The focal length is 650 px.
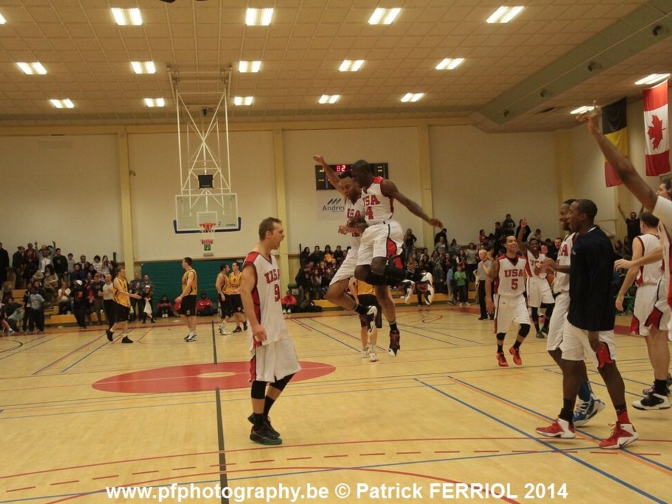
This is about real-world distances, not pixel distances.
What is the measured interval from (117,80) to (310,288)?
10.9 m

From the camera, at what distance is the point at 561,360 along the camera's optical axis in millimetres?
6179

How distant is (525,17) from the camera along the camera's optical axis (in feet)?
61.2

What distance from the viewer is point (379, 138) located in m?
30.9

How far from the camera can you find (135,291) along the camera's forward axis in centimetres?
2664

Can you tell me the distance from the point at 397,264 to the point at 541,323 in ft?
30.7

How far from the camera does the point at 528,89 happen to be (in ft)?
83.8

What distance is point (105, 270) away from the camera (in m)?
26.8

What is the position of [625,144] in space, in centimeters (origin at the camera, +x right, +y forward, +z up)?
(1141, 2563, 426)

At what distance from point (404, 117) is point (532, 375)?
22.8 metres

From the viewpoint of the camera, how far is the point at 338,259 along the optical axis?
28.6 meters

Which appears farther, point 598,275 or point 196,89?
point 196,89

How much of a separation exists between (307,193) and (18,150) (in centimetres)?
1284

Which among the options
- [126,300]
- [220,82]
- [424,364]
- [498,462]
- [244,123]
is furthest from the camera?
[244,123]

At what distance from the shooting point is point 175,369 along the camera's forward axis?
11694 mm

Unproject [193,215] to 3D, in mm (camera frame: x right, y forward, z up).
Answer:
(-4863, 22182, 1242)

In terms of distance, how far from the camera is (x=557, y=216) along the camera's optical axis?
3156 cm

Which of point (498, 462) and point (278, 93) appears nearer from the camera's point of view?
point (498, 462)

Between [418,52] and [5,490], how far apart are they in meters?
19.1

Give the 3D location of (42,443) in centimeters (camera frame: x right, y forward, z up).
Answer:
(-298, 662, -195)

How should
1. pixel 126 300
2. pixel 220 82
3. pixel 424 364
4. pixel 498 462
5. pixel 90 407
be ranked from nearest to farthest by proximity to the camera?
pixel 498 462 < pixel 90 407 < pixel 424 364 < pixel 126 300 < pixel 220 82

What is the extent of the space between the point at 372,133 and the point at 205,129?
7834mm

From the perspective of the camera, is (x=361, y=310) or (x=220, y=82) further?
(x=220, y=82)
